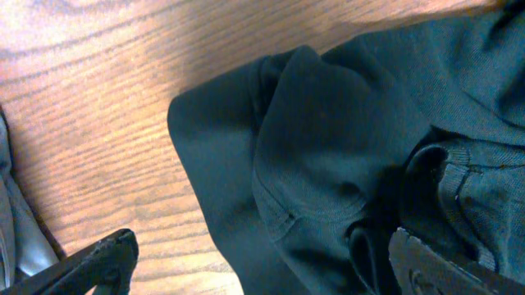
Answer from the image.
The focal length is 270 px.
I need to move sideways to line up with the black garment located at (299, 132), and the move is 2.1 cm to the right.
In end-effector coordinates, the vertical delta from the gripper's pointing axis to the black garment located at (299, 132) is 1.3 cm up.
Moving straight along its axis, the tool tip reaches the level of the black garment located at (299, 132) after 7.1 cm.
